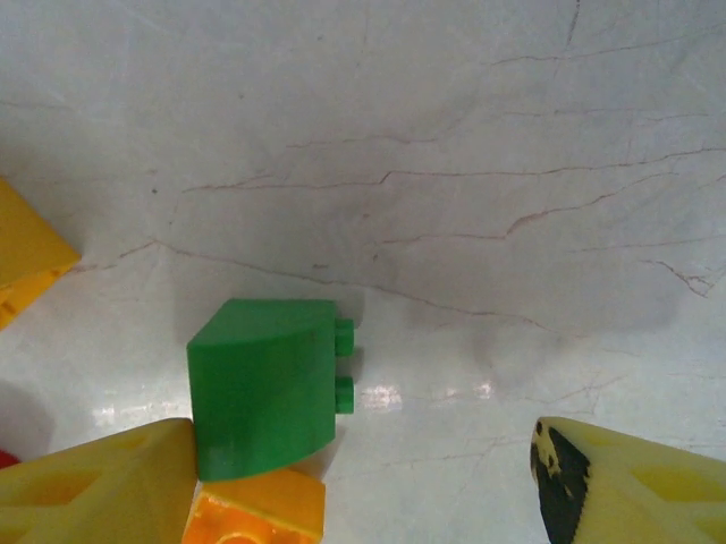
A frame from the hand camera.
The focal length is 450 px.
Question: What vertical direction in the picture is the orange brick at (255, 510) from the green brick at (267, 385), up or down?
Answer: Down.

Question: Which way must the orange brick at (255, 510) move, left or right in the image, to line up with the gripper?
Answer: Right.

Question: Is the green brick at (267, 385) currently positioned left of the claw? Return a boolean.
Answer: True

